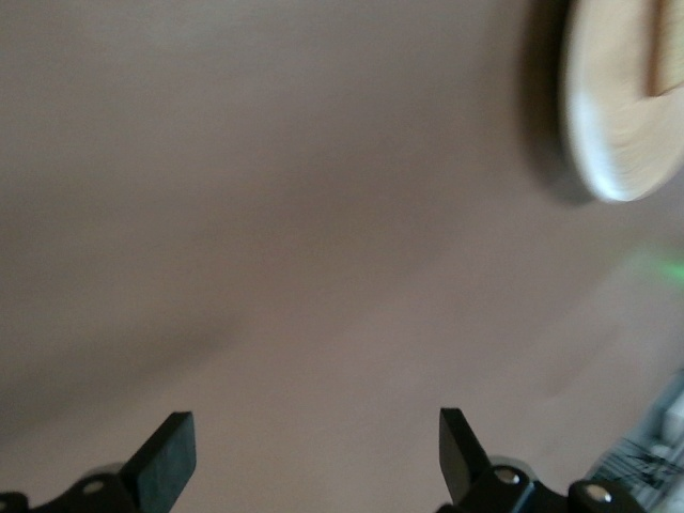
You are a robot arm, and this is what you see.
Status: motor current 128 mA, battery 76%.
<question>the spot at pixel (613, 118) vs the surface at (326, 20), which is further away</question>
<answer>The spot at pixel (613, 118)</answer>
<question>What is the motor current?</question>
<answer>The motor current is 128 mA.</answer>
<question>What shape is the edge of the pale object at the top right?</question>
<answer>Rounded, like a disc.</answer>
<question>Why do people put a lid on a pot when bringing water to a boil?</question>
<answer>The lid traps heat and steam, so the water boils sooner.</answer>
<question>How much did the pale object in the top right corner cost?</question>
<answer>I can't tell its price from the photo.</answer>
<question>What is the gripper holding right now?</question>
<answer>Nothing; it's empty.</answer>
